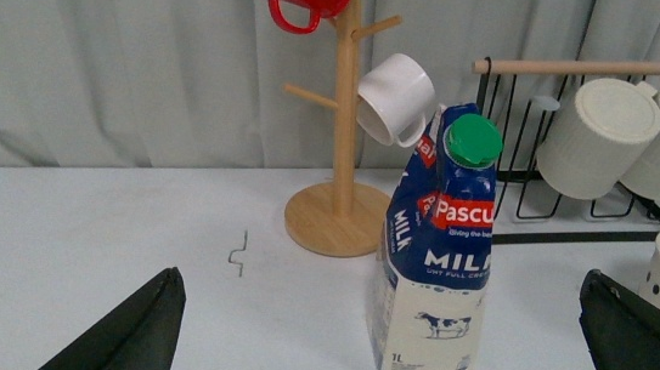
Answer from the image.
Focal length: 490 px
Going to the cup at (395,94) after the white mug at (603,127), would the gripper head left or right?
left
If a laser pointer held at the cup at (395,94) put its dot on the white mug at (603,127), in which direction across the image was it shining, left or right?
right
